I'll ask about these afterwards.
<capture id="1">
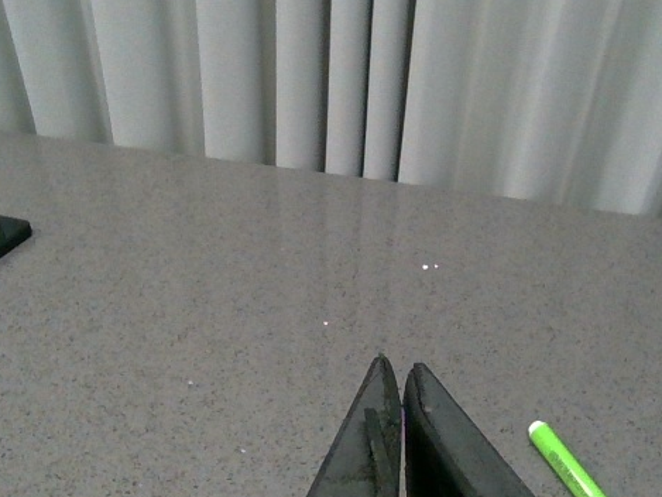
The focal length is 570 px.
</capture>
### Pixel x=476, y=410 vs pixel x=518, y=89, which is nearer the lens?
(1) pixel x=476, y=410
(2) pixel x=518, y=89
1

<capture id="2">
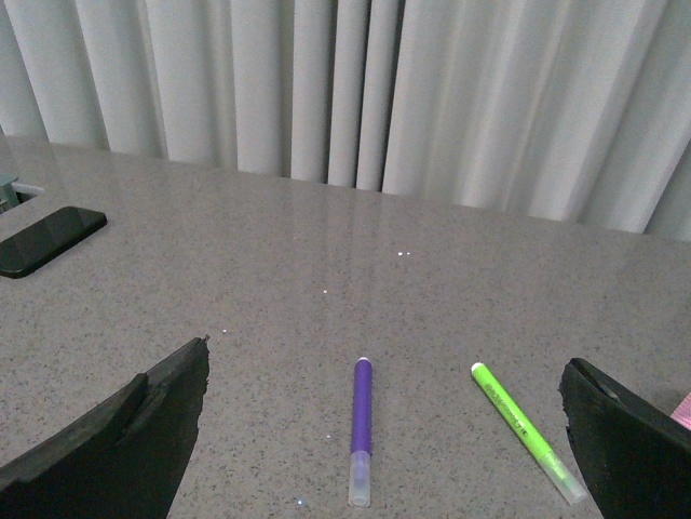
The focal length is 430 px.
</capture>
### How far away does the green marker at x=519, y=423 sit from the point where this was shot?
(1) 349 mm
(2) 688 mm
1

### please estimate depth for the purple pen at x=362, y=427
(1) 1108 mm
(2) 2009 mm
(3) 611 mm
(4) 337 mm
4

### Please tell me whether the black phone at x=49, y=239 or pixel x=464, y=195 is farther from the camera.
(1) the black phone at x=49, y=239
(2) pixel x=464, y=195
2

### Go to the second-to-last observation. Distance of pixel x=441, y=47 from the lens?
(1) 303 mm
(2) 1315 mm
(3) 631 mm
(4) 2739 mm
3

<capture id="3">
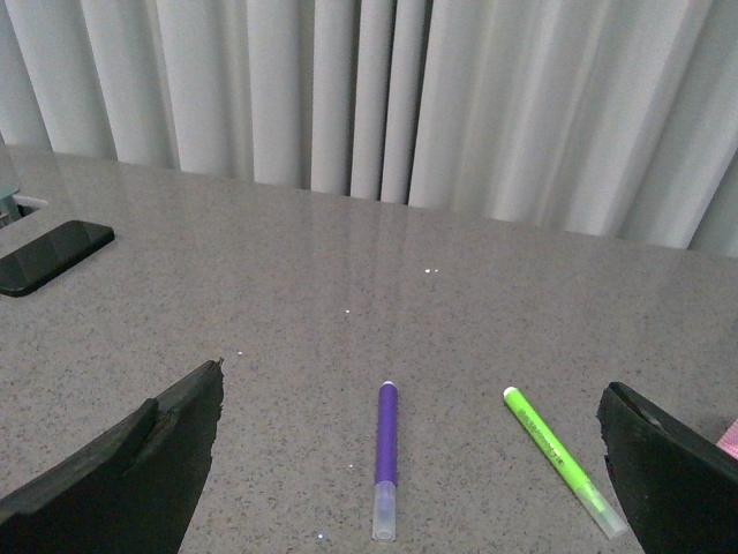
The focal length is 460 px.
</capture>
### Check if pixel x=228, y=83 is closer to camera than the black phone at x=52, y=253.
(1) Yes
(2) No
2

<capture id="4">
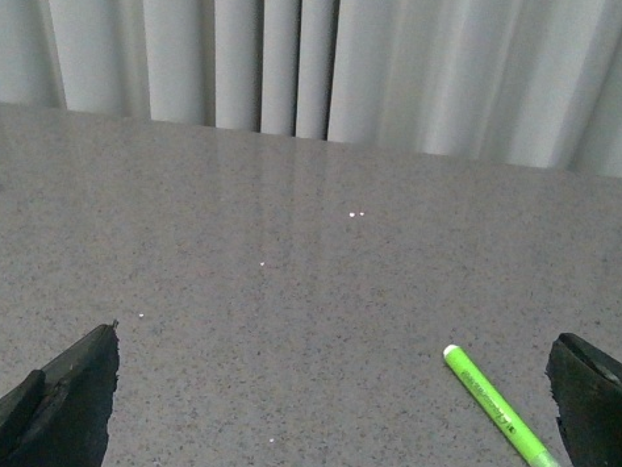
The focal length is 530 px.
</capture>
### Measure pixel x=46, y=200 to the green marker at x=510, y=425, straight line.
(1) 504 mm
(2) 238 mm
1

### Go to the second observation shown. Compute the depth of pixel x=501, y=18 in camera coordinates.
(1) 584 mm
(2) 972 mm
1

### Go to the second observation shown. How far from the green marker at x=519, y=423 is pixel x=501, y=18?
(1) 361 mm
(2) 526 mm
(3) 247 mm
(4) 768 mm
2

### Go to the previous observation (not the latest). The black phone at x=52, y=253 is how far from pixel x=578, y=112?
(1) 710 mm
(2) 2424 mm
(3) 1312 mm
1

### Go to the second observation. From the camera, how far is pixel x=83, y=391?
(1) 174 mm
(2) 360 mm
2

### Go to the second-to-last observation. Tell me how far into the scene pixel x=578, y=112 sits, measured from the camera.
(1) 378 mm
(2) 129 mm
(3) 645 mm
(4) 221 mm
3

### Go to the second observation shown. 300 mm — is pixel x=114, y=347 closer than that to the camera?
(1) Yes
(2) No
2

